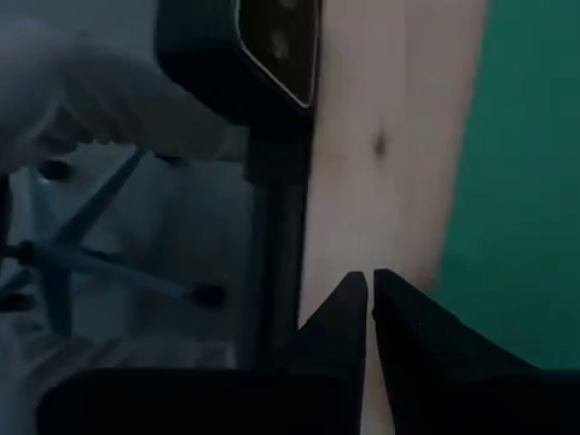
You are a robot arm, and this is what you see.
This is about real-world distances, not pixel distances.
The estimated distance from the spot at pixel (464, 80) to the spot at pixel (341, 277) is 74 millimeters.
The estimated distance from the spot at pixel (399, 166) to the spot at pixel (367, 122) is 19 millimeters.
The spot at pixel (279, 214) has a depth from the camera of 135 millimeters.
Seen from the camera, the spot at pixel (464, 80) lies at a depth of 119 millimeters.
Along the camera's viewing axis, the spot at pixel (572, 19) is 110 millimeters out.
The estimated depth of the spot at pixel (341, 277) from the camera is 124 millimeters.
